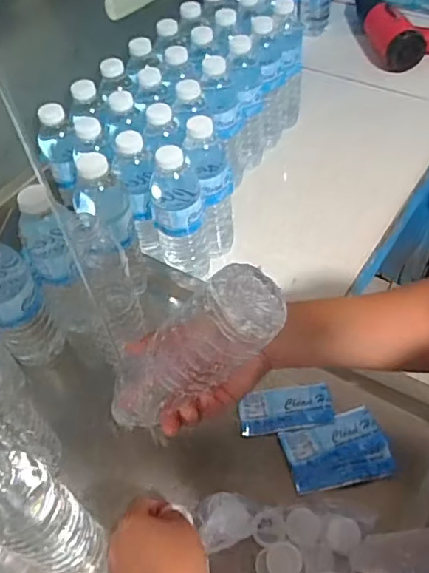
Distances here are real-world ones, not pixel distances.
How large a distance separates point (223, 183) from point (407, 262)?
1168 millimetres

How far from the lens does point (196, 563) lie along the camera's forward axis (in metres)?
0.388

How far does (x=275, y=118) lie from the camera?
0.933m

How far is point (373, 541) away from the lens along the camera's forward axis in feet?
0.941

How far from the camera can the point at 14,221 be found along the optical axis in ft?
1.711

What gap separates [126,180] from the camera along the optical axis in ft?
2.320

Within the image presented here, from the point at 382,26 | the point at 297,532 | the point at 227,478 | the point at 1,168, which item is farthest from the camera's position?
the point at 382,26

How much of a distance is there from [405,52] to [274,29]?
1.080ft

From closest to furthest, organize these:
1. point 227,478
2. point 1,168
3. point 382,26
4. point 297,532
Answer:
1. point 297,532
2. point 227,478
3. point 1,168
4. point 382,26

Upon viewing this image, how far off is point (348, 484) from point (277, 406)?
0.105 meters

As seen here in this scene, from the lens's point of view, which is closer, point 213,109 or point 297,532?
point 297,532

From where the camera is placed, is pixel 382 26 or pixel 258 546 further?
pixel 382 26

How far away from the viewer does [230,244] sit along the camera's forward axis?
2.581ft

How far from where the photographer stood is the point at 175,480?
0.540m

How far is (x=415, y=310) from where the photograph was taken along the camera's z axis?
43.2 cm

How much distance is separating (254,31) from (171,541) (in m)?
0.678

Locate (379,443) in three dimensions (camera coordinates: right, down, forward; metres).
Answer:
(0.167, 0.160, 0.539)

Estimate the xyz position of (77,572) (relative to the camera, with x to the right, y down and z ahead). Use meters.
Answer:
(-0.128, 0.270, 0.500)

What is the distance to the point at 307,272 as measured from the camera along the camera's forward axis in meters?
0.773

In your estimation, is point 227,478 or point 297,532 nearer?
point 297,532

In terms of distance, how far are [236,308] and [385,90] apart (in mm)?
813

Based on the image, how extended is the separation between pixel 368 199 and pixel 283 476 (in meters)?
0.514

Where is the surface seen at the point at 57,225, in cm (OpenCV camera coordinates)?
(-15.8, -6.1, 54.0)
